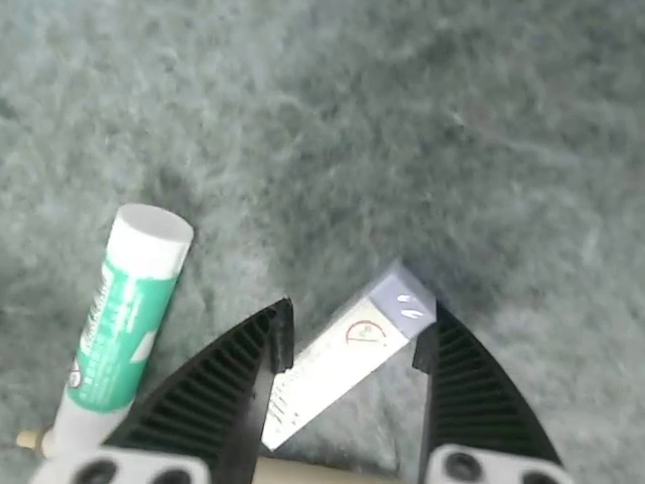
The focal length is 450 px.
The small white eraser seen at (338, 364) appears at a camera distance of 4.8 in.
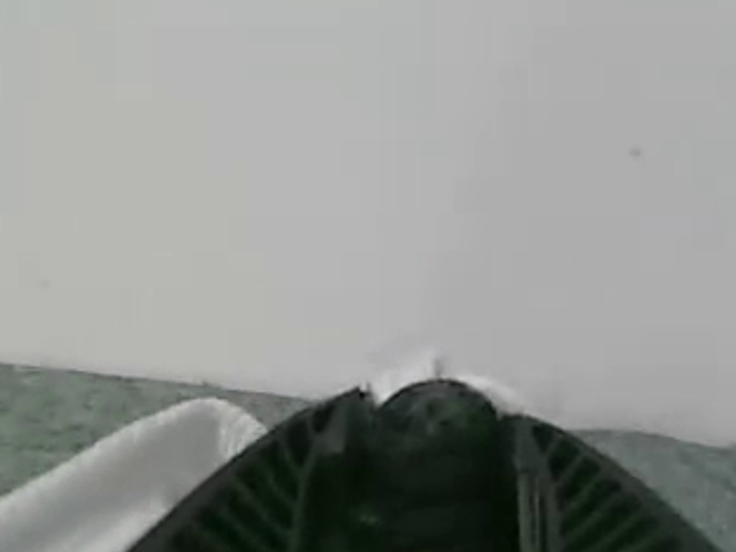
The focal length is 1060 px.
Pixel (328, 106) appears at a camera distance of 16.4 in.
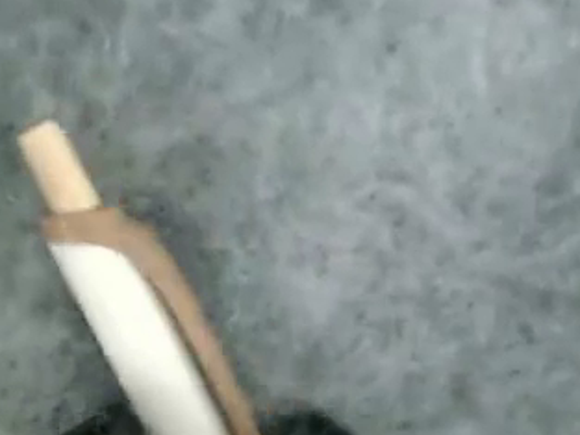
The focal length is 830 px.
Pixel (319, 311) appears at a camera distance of 4.6 in.
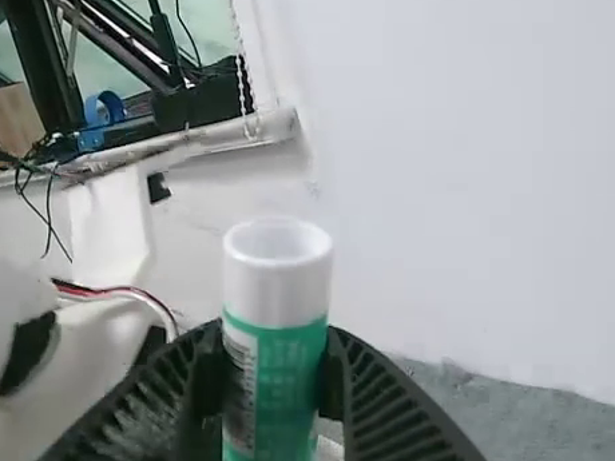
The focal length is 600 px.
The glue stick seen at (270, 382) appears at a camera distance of 4.5 in.
